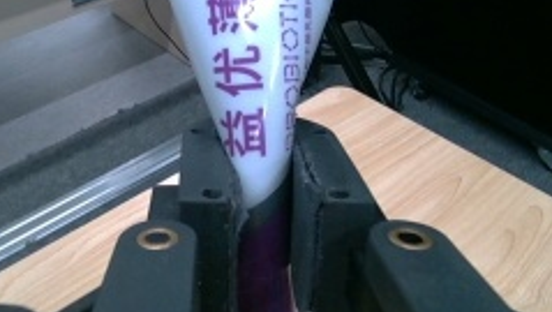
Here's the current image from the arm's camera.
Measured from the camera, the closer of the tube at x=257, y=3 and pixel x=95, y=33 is the tube at x=257, y=3.
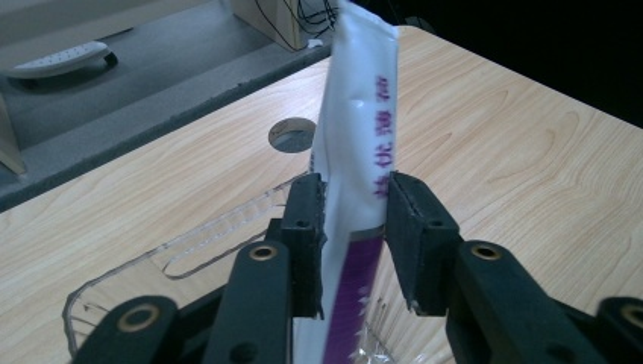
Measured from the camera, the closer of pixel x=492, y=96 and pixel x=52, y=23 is pixel x=492, y=96.
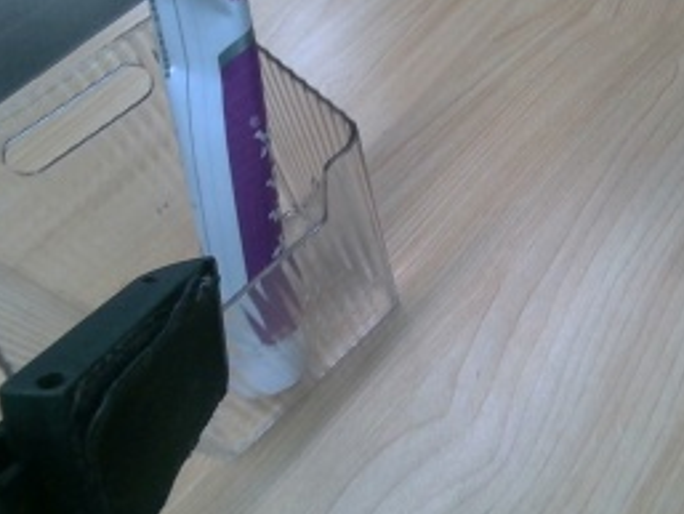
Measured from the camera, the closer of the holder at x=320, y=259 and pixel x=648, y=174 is the holder at x=320, y=259.
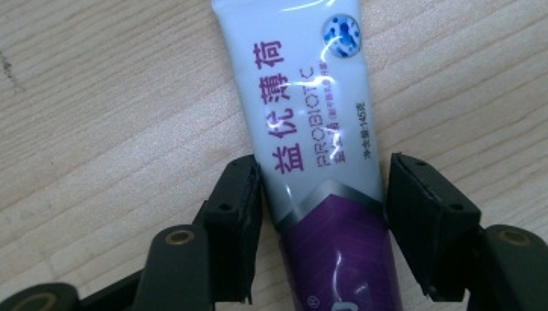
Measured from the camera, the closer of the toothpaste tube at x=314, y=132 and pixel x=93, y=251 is the toothpaste tube at x=314, y=132.
